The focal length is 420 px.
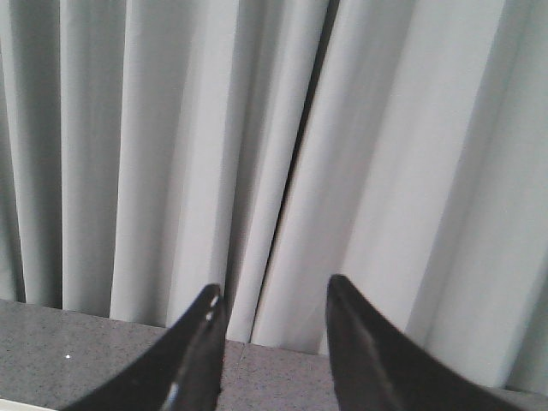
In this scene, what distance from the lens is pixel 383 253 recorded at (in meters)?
0.656

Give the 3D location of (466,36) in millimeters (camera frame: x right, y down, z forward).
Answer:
(249, -203, 543)

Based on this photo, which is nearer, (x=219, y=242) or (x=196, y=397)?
(x=196, y=397)

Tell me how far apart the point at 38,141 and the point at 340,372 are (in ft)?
2.223

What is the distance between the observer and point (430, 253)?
619 mm

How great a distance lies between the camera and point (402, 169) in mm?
616

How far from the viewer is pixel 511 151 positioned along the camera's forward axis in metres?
0.609

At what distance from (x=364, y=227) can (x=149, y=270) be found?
359 millimetres

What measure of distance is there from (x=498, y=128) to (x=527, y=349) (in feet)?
1.219

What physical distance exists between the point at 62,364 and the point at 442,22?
69.4cm

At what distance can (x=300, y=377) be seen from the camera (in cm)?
63.8

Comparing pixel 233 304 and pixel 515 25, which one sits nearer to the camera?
pixel 515 25

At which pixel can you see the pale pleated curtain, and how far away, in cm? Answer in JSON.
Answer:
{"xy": [274, 145], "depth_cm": 59.4}

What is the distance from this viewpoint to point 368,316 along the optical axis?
88 mm

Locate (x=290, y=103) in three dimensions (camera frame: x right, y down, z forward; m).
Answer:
(0.026, -0.126, 0.574)

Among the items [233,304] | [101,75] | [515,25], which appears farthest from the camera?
[233,304]

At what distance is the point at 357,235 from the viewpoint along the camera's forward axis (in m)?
0.673

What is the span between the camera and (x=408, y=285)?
64.5 centimetres
